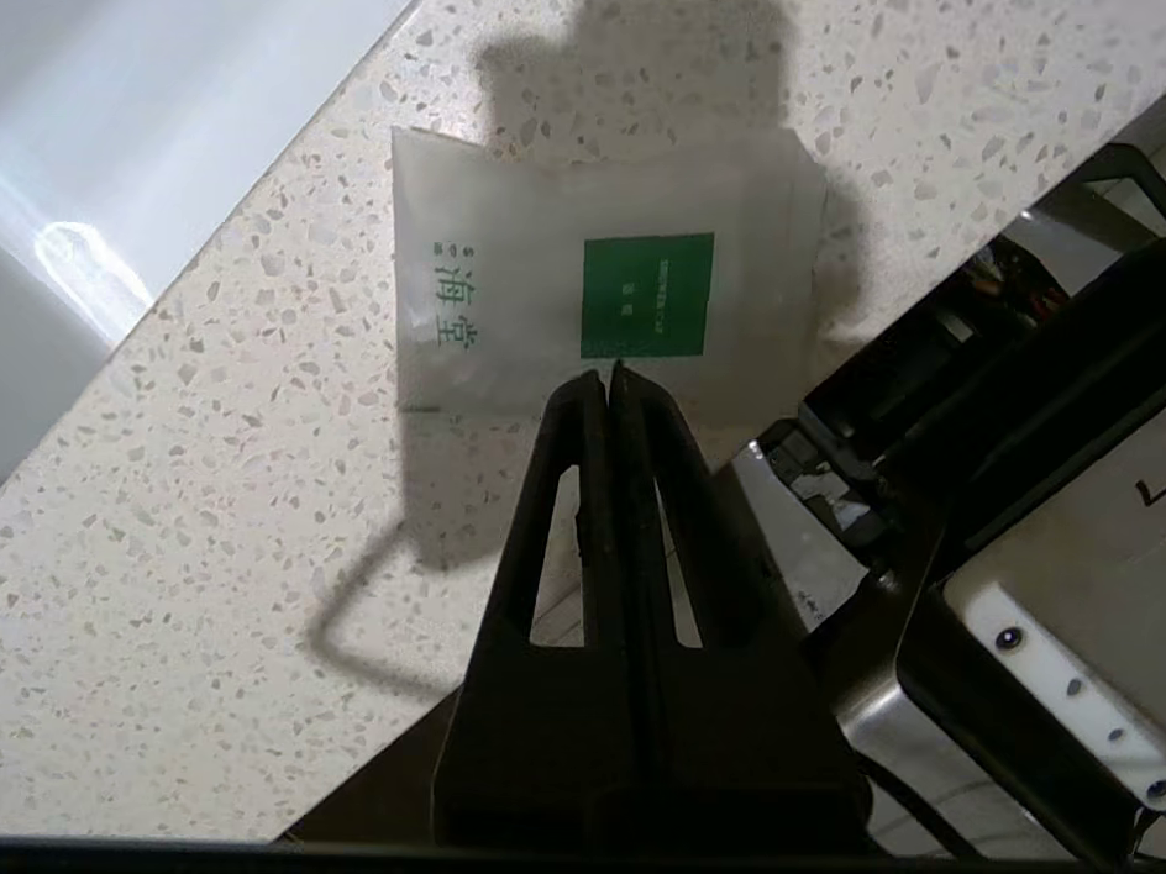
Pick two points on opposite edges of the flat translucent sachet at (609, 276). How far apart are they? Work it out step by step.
Real span: about 9.3 cm
Edges: (396, 276), (810, 277)
Span in the image = sqrt((810 - 396)^2 + (277 - 276)^2) = 414 px
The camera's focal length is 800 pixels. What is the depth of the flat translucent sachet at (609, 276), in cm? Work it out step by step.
Distance from the camera = focal length * real span / span in the image = 800 * 9.3 / 414 = 18.0 cm
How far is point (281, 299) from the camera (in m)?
0.197
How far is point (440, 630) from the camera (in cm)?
22.5
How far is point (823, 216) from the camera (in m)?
0.184
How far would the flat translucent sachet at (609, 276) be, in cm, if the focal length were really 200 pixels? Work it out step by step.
Distance from the camera = focal length * real span / span in the image = 200 * 9.3 / 414 = 4.5 cm
